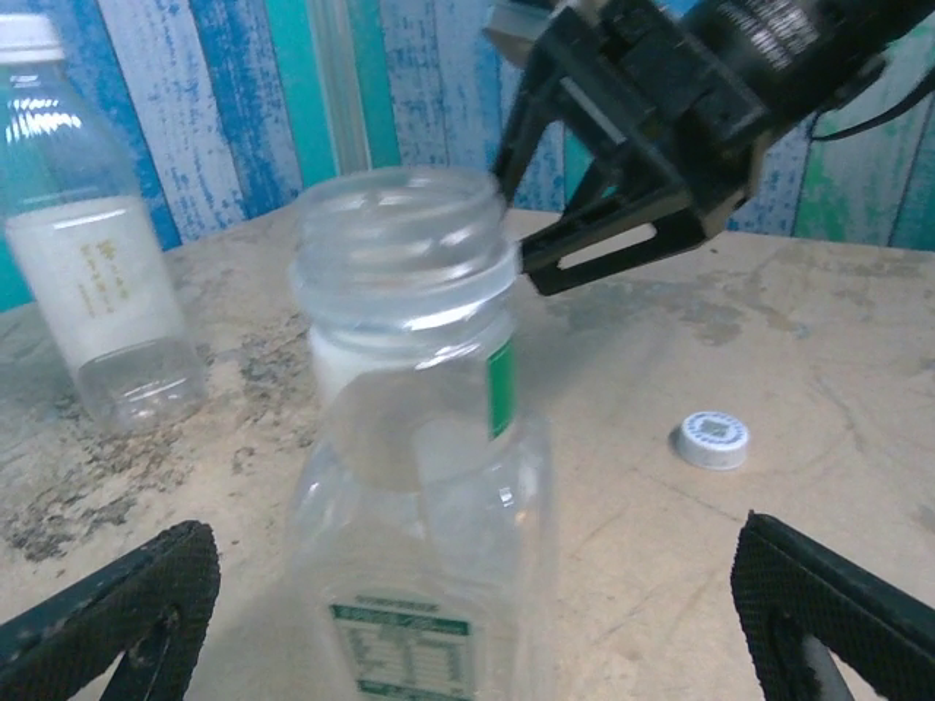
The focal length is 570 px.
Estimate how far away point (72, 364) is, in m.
0.29
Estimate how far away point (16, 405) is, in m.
0.35
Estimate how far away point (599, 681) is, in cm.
18.0
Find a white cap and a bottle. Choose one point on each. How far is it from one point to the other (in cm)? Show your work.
White cap: at (712, 438), depth ~ 26.1 cm
Bottle: at (82, 241), depth ~ 26.3 cm
Gap in the image plane ~ 30.6 cm
Depth gap = 26.3 - 26.1 = 0.2 cm
Distance = sqrt(gap in the image plane**2 + depth gap**2) = sqrt(30.6**2 + 0.2**2) = 30.6 cm
